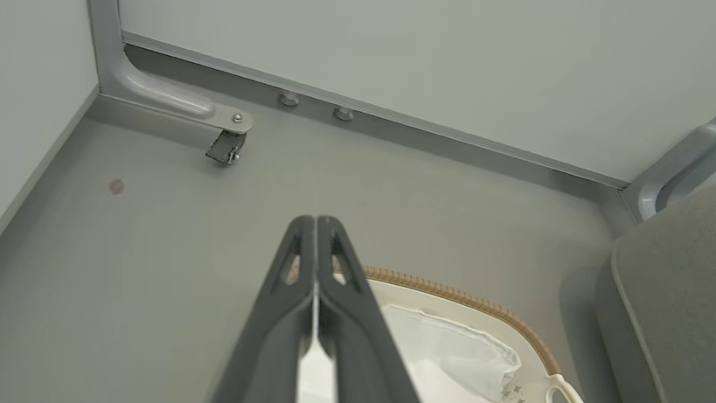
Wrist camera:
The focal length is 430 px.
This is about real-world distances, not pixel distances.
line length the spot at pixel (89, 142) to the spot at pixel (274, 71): 29 cm
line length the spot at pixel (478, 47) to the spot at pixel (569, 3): 12 cm
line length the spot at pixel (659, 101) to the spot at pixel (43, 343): 90 cm
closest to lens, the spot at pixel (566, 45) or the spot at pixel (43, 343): the spot at pixel (43, 343)
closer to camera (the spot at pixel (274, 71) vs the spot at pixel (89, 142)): the spot at pixel (89, 142)
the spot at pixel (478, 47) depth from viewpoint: 64 cm
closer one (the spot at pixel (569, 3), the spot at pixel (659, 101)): the spot at pixel (569, 3)
